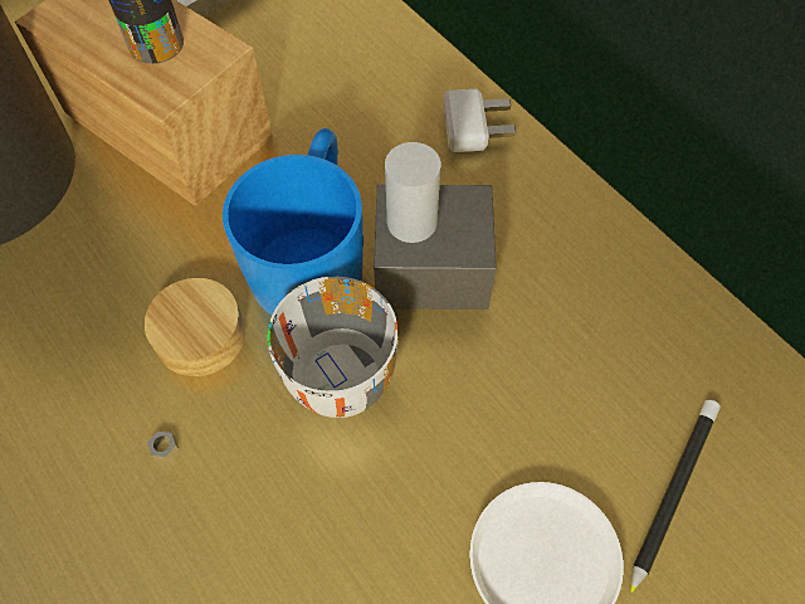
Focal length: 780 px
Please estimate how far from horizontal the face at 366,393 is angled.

Approx. 88 degrees.

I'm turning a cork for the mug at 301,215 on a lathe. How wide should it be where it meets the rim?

Approx. 65 mm.

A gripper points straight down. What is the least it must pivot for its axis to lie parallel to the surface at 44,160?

Approx. 2 degrees.

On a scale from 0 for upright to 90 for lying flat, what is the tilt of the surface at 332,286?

Approx. 1 degree.

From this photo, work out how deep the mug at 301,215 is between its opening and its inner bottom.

Approx. 62 mm.

